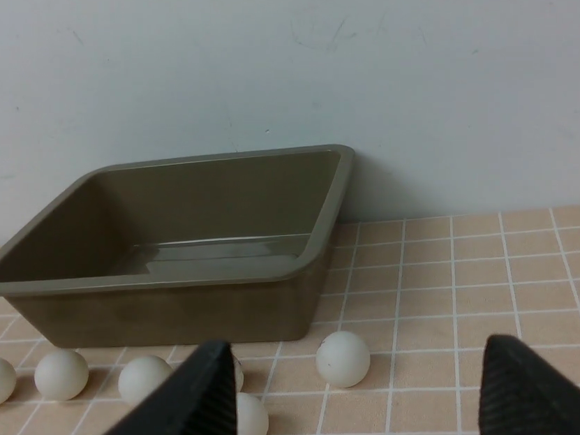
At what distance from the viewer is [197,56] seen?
2.056 feet

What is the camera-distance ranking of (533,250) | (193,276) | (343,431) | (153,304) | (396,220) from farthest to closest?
(396,220)
(533,250)
(153,304)
(193,276)
(343,431)

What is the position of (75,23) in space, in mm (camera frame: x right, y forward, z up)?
(-209, 640, 190)

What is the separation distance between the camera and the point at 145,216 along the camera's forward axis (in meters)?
0.71

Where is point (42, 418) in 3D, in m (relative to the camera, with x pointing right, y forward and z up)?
(-0.193, 0.515, -0.158)

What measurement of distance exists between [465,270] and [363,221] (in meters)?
0.15

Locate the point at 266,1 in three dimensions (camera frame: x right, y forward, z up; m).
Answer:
(-0.021, 0.582, 0.197)

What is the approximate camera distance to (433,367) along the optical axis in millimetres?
464

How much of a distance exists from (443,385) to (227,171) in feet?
1.06

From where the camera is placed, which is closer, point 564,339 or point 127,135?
point 564,339

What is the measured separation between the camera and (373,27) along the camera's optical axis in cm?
57.0

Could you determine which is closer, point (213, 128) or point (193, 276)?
point (193, 276)

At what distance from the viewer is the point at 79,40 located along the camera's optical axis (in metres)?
0.65

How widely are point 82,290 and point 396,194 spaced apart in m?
0.32

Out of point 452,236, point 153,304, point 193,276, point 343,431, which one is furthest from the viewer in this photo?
point 452,236

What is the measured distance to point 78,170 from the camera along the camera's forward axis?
2.421 ft

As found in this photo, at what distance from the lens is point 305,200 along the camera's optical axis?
2.150ft

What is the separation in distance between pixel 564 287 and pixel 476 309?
0.248 feet

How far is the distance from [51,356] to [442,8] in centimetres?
43.7

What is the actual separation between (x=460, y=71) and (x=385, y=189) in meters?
0.14

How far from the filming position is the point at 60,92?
2.251ft

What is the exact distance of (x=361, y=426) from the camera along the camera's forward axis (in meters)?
0.43

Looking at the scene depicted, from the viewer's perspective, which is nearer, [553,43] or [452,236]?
[553,43]
